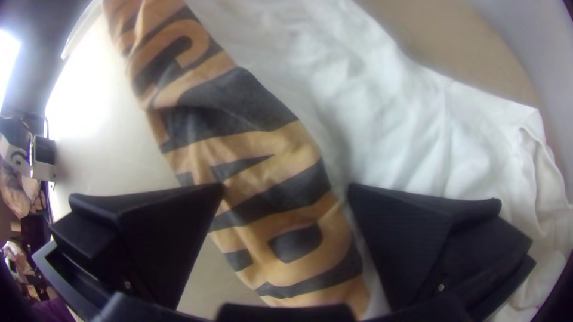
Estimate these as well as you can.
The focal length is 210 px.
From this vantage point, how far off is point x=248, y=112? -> 10.0 cm
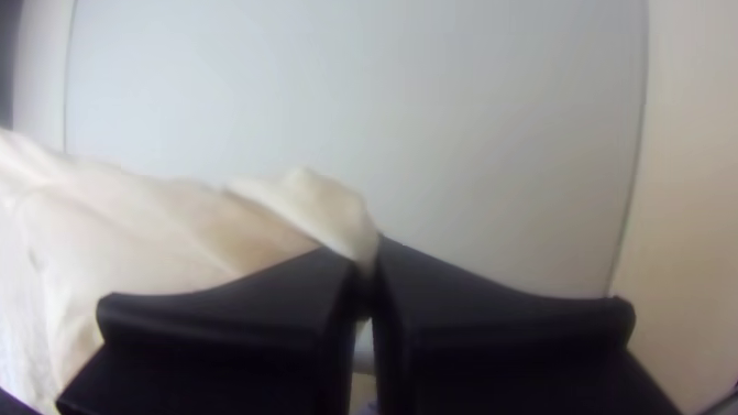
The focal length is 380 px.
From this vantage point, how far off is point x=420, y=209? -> 89.9 cm
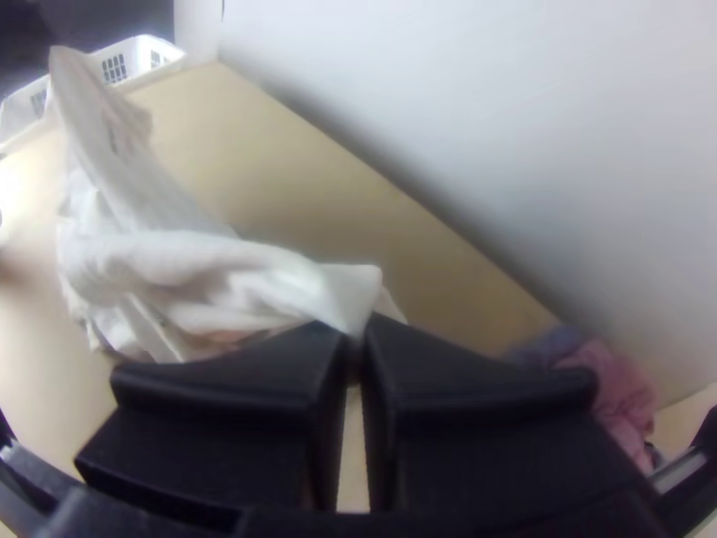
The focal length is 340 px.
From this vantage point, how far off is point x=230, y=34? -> 94.0 cm
